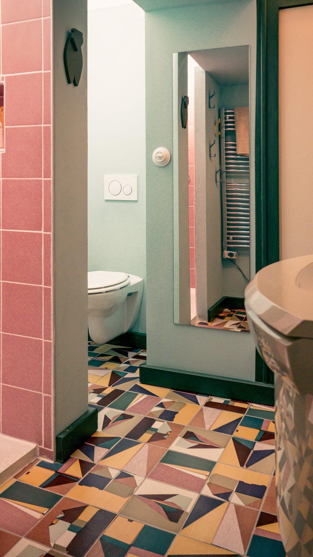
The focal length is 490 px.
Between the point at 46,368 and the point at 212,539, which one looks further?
the point at 46,368

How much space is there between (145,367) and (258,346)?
2084 millimetres

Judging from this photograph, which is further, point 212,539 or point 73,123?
point 73,123

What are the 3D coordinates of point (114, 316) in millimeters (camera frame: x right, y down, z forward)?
(-282, 251, 3271)

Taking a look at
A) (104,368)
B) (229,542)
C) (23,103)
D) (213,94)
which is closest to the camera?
(229,542)

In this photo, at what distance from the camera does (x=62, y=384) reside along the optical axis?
6.64 ft

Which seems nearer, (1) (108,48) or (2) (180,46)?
(2) (180,46)

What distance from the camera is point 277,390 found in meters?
0.96

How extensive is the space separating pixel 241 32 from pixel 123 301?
66.8 inches

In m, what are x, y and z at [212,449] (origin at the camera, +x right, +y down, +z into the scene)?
(0.24, 0.73, 2.14)

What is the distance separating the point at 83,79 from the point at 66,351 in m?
1.14

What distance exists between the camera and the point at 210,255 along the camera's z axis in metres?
2.72

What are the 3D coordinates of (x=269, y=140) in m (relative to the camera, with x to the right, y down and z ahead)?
(0.57, -0.69, 2.48)

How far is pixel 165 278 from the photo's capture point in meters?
2.80

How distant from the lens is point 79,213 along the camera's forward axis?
2087mm

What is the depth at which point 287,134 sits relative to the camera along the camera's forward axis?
246 cm

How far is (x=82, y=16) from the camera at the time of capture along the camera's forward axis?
79.3 inches

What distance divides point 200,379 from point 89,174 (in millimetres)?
1702

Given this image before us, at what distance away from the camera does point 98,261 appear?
3.61 meters

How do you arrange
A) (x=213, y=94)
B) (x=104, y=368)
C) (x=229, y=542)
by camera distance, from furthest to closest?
(x=104, y=368) → (x=213, y=94) → (x=229, y=542)

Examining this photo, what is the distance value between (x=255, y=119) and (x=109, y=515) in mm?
1913

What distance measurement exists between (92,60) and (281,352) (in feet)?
10.6

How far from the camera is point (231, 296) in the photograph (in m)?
2.68
